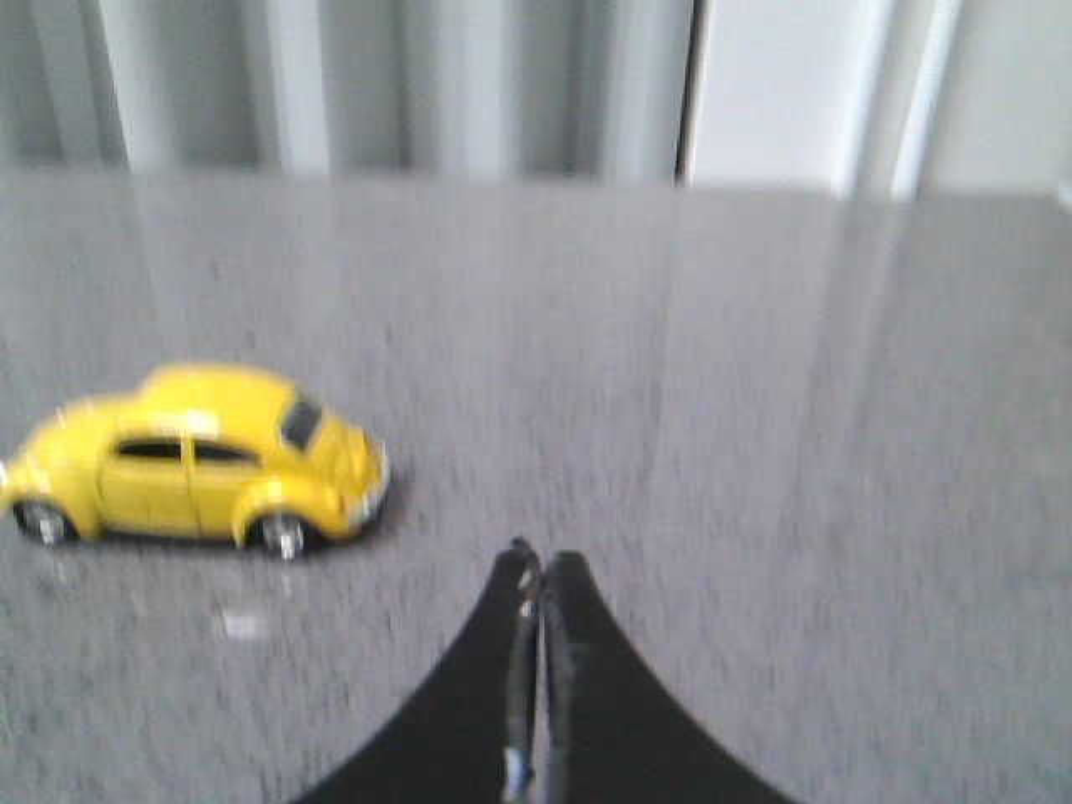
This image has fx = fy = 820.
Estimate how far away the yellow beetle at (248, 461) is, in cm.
23.5
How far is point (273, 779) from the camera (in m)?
0.176
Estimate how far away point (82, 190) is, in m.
0.561
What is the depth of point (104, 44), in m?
0.604
